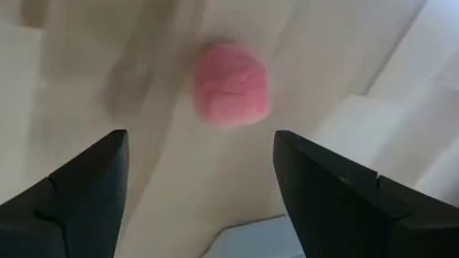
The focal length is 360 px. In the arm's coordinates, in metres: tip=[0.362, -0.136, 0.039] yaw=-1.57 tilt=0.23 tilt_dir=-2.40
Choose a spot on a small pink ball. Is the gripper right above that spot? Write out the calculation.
Small pink ball: at (233, 84)
Spot straight below the gripper: (187, 77)
Error right in the image ~ 0.015 m
Error up in the image ~ 0.003 m
Image right, in the arm's axes = (cos(yaw), sin(yaw)) = (cos(-1.57), sin(-1.57)) = (0.001, -1.000)
Image up, in the arm's axes = (-sin(yaw), cos(yaw)) = (1.000, 0.001)
Move = error right * image right + error up * image up = 0.015 * (0.001, -1.000) + 0.003 * (1.000, 0.001) = (0.003, -0.015) m
New position = tip + move = (0.362, -0.136) + (0.003, -0.015) = (0.365, -0.151) m
Length of the move = sqrt(0.003**2 + (-0.015)**2) = 0.015 m
Lined up (within 0.02 m)? 0.015 < 0.02, so yes
